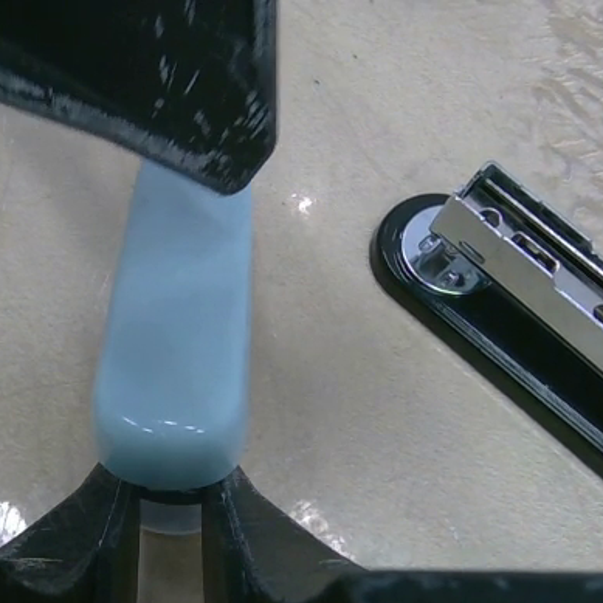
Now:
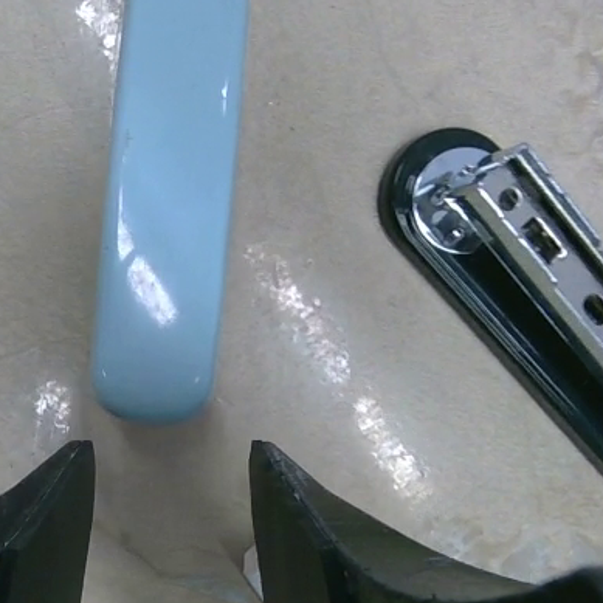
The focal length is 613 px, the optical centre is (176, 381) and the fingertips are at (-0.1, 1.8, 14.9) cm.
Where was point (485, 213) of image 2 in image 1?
[469, 229]
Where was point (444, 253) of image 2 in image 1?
[445, 297]
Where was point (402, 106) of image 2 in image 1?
[384, 186]
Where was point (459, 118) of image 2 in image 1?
[439, 194]
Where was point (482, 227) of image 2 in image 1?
[475, 256]
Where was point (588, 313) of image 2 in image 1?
[602, 324]
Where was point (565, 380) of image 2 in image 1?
out of view
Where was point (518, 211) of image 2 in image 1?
[502, 229]
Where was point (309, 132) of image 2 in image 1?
[299, 206]
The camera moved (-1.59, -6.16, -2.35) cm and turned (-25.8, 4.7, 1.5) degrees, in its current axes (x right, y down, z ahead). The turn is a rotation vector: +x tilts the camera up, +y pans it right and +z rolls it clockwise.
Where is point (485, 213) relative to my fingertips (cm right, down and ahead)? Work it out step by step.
In image 1: (469, 229)
Lens distortion: small
Corrected for the turn = (469, 229) rotated by (25.8, -4.7, -1.5) degrees = (466, -123)
Disparity in y = -123 - 213 = -336 px
Pixels from centre = -123 - 381 = -504 px
Depth = (focal length × move down - pixels from centre × move ahead) / disparity = (613 × (-6.16) - (-504) × (-2.35)) / (-336) = (-3776.08 - 1184.4) / (-336) = -4960.48 / (-336) = 14.8 cm
Right of the camera = (x - centre x) × depth / focal length = (485 - 176) × 14.8 / 613 = 7.5 cm
Down from the camera = (y - centre y) × depth / focal length = (213 - 381) × 14.8 / 613 = -4.1 cm
From the fingertips = (right, down, depth) - fingertips = (7.5, -4.1, 14.8) - (-0.1, 1.8, 14.9) = (7.6, -5.9, -0.1) cm
Would the fingertips close on that exact spot? no
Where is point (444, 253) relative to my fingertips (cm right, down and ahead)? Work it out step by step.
In image 1: (445, 297)
Lens distortion: small
Corrected for the turn = (445, 297) rotated by (25.8, -4.7, -1.5) degrees = (424, -25)
Disparity in y = -25 - 253 = -278 px
Pixels from centre = -25 - 381 = -406 px
Depth = (focal length × move down - pixels from centre × move ahead) / disparity = (613 × (-6.16) - (-406) × (-2.35)) / (-278) = (-3776.08 - 954.1) / (-278) = -4730.18 / (-278) = 17.0 cm
Right of the camera = (x - centre x) × depth / focal length = (444 - 176) × 17.0 / 613 = 7.4 cm
Down from the camera = (y - centre y) × depth / focal length = (253 - 381) × 17.0 / 613 = -3.5 cm
From the fingertips = (right, down, depth) - fingertips = (7.4, -3.5, 17.0) - (-0.1, 1.8, 14.9) = (7.5, -5.3, 2.1) cm
Would the fingertips close on that exact spot? no
